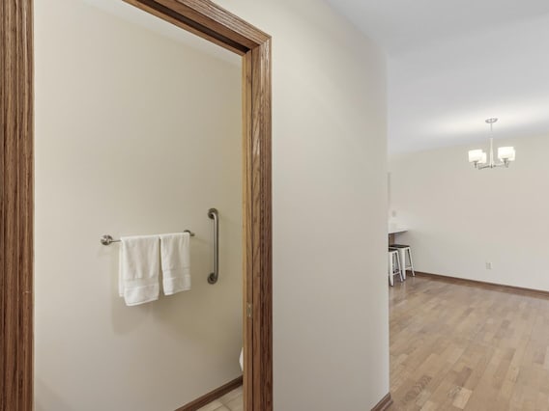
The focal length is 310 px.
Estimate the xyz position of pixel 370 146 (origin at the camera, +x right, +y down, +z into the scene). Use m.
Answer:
(0.61, -0.38, 1.91)

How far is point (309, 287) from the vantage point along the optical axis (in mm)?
1440

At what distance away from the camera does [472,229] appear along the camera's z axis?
5.10 m

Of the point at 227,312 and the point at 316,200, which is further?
the point at 227,312

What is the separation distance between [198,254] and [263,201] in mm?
1117

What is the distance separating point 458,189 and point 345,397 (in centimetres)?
477

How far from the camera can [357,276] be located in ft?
5.83

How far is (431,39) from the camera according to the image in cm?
186

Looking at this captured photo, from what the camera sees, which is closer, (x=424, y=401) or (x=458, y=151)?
(x=424, y=401)

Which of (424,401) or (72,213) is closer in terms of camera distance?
(72,213)

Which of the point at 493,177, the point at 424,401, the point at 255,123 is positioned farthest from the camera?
the point at 493,177

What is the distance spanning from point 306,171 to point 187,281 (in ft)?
3.63

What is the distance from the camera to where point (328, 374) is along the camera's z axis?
153 cm

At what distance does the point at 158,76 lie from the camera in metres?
1.93

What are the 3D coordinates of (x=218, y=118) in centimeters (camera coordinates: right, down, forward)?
(-40, -64, 225)

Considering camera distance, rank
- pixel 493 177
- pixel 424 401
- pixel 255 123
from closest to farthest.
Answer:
pixel 255 123 < pixel 424 401 < pixel 493 177

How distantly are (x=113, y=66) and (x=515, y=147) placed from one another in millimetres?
5487

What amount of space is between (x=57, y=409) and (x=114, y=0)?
6.98 feet

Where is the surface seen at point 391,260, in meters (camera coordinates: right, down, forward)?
(2.02, 0.95, 5.17)

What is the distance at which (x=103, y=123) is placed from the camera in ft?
5.63

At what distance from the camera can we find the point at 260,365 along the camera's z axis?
1.22 m

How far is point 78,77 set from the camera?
5.34 ft

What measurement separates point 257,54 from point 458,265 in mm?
5498
